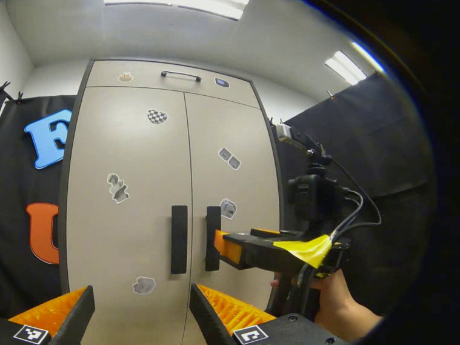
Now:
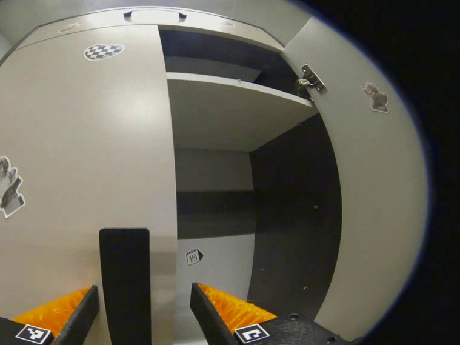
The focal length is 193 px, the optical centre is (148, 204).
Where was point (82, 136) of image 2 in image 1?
[156, 170]
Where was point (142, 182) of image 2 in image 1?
[180, 191]
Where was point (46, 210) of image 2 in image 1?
[141, 200]
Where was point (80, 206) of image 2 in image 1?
[157, 199]
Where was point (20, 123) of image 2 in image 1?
[120, 157]
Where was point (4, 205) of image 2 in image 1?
[116, 197]
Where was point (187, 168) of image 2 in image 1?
hidden
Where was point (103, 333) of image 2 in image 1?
[161, 257]
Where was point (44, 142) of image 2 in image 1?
[138, 170]
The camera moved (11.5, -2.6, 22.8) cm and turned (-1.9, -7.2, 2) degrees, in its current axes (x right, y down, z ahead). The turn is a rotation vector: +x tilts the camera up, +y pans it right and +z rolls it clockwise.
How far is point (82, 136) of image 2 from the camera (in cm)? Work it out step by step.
In image 1: (156, 170)
Lens distortion: too large to triangulate
Depth ≈ 14.7 cm
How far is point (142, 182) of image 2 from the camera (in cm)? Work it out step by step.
In image 1: (180, 191)
Lens distortion: small
Without the rotation = (180, 191) rotated by (1.9, 7.2, -2) degrees = (205, 182)
Shift in x = 205 - 142 = 63 px
Pixels from centre = 205 - 148 = 57 px
Depth = (focal length · move right - pixels from centre · move ahead) / shift = (193 · 11.5 - 57 · 22.8) / 63 = (2219.5 - 1299.6) / 63 = 919.9 / 63 = 14.6 cm
